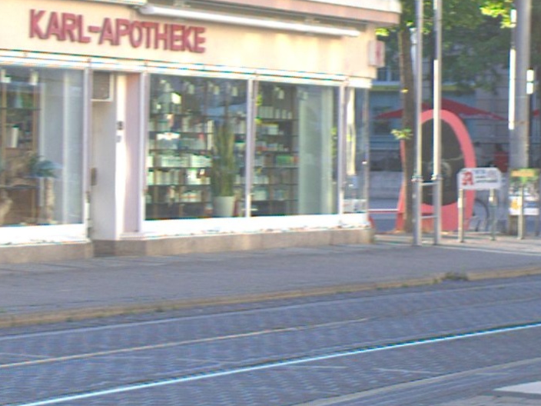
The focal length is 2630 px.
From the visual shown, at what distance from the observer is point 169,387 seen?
15682mm

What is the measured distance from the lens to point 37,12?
32924mm

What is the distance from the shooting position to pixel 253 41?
38448mm

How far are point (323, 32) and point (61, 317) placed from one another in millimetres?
19104

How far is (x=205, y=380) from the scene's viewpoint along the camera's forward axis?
53.0 ft

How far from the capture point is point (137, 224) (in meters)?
36.2

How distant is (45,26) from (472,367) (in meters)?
16.5

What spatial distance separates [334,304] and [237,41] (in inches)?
535

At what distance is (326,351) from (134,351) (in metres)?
1.37

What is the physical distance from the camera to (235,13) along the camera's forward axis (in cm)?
3790

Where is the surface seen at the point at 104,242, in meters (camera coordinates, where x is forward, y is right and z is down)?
(34.56, -2.18, 0.51)

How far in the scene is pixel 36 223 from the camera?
3316cm

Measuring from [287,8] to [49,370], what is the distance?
22.5 meters

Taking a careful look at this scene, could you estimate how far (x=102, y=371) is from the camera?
16.9 m

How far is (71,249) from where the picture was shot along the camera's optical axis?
33.7 meters

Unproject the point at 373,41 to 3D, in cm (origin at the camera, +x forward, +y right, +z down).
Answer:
(4233, 164, -257)

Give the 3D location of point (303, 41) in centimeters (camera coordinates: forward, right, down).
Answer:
(3998, 51, -243)

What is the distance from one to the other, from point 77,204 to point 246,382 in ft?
62.8
